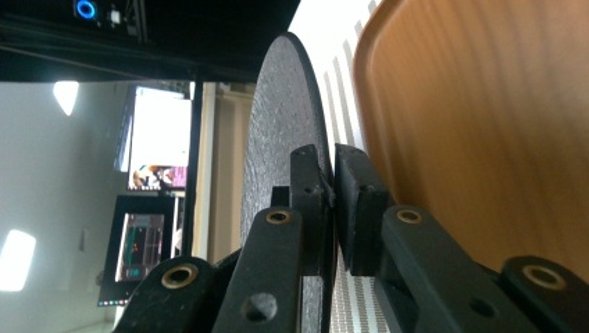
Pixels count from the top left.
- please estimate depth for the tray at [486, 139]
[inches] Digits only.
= 5.8
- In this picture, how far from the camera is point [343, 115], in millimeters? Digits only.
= 294
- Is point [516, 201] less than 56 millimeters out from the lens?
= no
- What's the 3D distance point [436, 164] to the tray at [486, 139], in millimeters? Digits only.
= 33
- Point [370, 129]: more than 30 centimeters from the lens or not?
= no
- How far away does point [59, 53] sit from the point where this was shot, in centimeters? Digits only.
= 123.1
